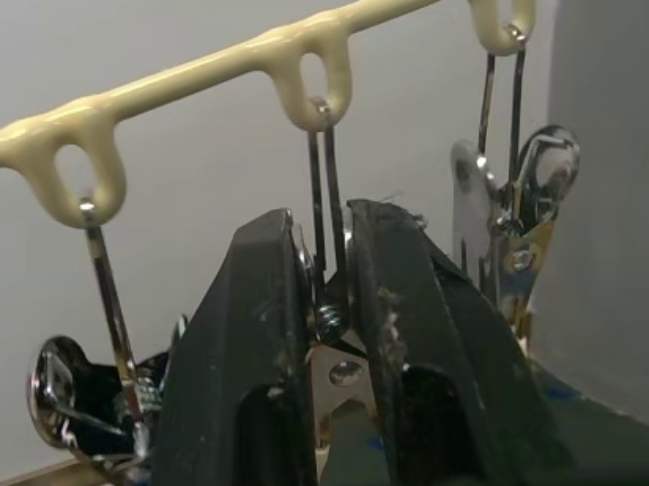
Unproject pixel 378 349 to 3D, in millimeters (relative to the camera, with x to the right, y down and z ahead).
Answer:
(6, 12, 71)

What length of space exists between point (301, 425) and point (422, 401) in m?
0.013

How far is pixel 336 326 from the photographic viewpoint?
0.103 meters

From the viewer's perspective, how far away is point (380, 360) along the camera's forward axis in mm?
70

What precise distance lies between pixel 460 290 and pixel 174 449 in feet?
0.129

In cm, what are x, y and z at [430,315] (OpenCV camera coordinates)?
(1.2, 0.8, 7.3)

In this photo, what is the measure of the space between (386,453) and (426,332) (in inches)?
0.53

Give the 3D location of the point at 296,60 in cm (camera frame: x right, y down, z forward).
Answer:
(-0.5, -3.5, 11.9)

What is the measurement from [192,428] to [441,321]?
0.029m

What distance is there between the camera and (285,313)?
0.075 meters

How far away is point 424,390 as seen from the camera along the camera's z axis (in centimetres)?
6.7

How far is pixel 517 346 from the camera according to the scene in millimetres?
74

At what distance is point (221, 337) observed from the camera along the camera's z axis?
2.87 inches

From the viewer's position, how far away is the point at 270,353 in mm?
70

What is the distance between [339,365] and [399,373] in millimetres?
39

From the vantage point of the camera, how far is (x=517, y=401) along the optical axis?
6.7 centimetres

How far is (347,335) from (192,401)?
40mm

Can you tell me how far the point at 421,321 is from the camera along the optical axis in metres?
0.072
